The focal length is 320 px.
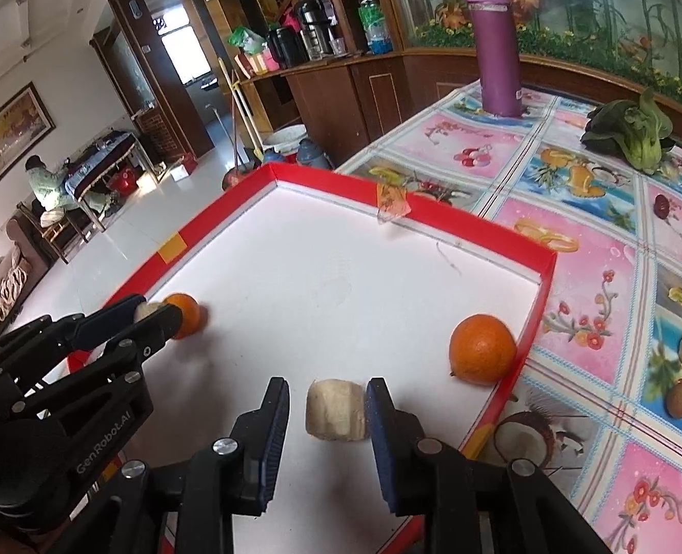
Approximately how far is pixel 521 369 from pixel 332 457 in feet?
0.312

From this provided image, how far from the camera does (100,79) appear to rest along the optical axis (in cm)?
285.6

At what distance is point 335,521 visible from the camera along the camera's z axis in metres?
0.109

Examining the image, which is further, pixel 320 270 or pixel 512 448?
pixel 320 270

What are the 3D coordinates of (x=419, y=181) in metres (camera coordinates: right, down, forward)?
(0.073, -0.090, 0.281)

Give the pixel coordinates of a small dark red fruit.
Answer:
[662, 205]

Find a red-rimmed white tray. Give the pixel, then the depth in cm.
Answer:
[434, 221], 20.8 cm

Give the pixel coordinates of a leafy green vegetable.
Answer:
[634, 132]

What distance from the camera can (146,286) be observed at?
23.3cm

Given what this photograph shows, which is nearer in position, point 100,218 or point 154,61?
point 154,61

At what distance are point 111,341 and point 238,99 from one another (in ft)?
6.698

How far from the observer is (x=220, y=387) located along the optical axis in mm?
167

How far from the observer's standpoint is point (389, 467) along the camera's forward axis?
2.77 inches

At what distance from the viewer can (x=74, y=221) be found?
262.3 cm

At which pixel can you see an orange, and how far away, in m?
(188, 314), 0.187 m

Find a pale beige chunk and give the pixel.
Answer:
(149, 310)

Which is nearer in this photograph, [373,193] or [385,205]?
[385,205]

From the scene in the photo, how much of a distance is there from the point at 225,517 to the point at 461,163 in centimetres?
33.2

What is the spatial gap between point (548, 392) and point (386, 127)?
1469 millimetres

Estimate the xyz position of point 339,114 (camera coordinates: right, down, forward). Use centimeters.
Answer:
(-0.1, -79.4, 139.1)

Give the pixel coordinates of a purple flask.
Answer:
[498, 45]

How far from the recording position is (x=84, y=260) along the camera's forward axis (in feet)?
7.786

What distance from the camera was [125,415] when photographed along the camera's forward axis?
8.8 cm
